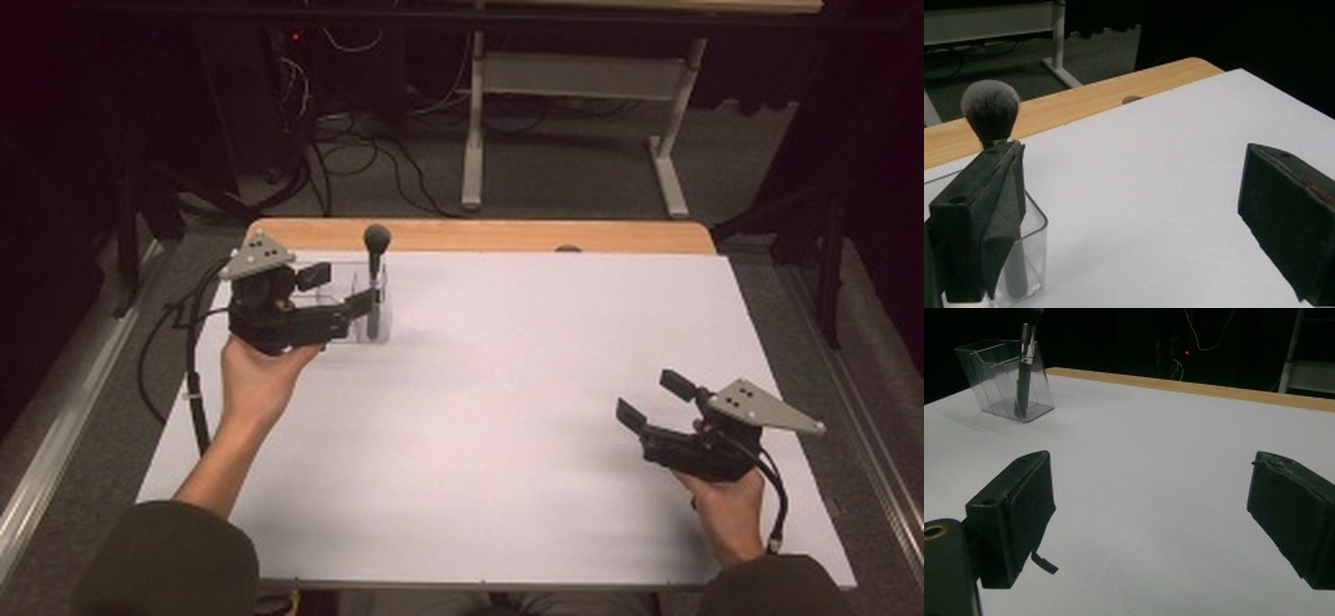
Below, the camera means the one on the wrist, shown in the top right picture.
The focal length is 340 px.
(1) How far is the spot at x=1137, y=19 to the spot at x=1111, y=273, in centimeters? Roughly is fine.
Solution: 261
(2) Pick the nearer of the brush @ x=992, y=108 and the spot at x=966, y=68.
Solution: brush @ x=992, y=108
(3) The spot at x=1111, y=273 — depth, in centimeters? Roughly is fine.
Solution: 29
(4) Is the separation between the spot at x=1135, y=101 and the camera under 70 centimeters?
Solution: yes
